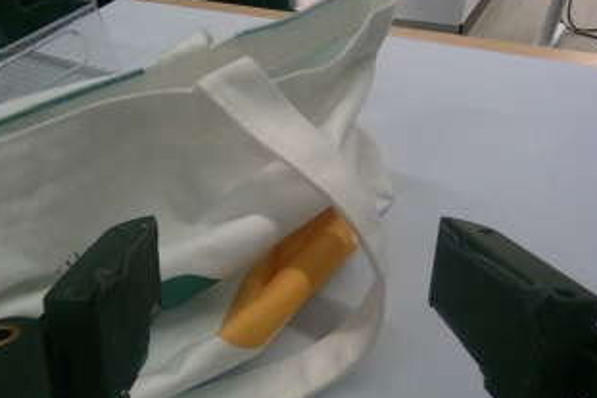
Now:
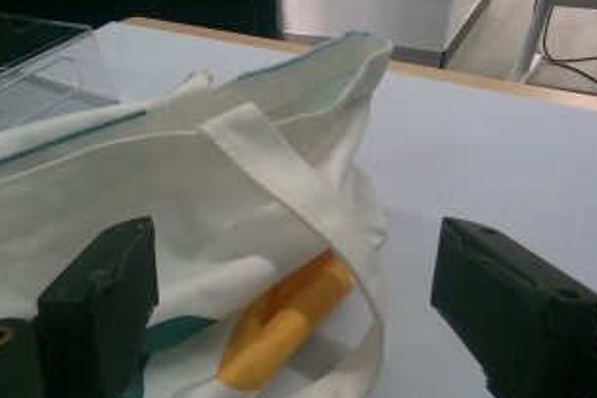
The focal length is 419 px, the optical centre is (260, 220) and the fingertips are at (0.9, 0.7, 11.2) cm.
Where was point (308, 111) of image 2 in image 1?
[308, 67]
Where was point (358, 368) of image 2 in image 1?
[359, 326]
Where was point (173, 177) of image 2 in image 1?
[171, 136]
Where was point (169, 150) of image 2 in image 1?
[167, 109]
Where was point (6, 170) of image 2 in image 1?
[5, 130]
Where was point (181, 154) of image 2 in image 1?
[179, 113]
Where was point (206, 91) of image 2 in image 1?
[204, 49]
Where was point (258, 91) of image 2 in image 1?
[257, 50]
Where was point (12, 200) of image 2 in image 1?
[12, 160]
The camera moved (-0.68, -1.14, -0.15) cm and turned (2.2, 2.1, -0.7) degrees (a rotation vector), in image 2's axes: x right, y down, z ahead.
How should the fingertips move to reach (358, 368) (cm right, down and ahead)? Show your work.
In image 1: (359, 326)
Lens distortion: small
Corrected for the turn = (359, 326) rotated by (-2.2, -2.1, 0.7) degrees = (342, 343)
Parallax in y = 343 - 368 = -25 px
Pixels from centre = 343 - 220 = 123 px
Depth = (focal length × move down - pixels from centre × move ahead) / parallax = (419 × (-1.14) - 123 × (-0.15)) / (-25) = (-477.66 - (-18.45)) / (-25) = -459.21 / (-25) = 18.4 cm
Right of the camera = (x - centre x) × depth / focal length = (358 - 260) × 18.4 / 419 = 4.3 cm
Down from the camera = (y - centre y) × depth / focal length = (368 - 220) × 18.4 / 419 = 6.5 cm
From the fingertips = (right, down, depth) - fingertips = (4.3, 6.5, 18.4) - (0.9, 0.7, 11.2) = (3.4, 5.8, 7.2) cm
Between the fingers? no
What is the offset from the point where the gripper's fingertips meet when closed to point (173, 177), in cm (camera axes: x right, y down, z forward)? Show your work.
In image 1: (171, 136)
Lens distortion: small
Corrected for the turn = (171, 136) rotated by (-2.2, -2.1, 0.7) degrees = (156, 151)
Parallax in y = 151 - 177 = -26 px
Pixels from centre = 151 - 220 = -69 px
Depth = (focal length × move down - pixels from centre × move ahead) / parallax = (419 × (-1.14) - (-69) × (-0.15)) / (-26) = (-477.66 - 10.35) / (-26) = -488.01 / (-26) = 18.8 cm
Right of the camera = (x - centre x) × depth / focal length = (173 - 260) × 18.8 / 419 = -3.9 cm
Down from the camera = (y - centre y) × depth / focal length = (177 - 220) × 18.8 / 419 = -1.9 cm
From the fingertips = (right, down, depth) - fingertips = (-3.9, -1.9, 18.8) - (0.9, 0.7, 11.2) = (-4.8, -2.6, 7.6) cm
Between the fingers? no
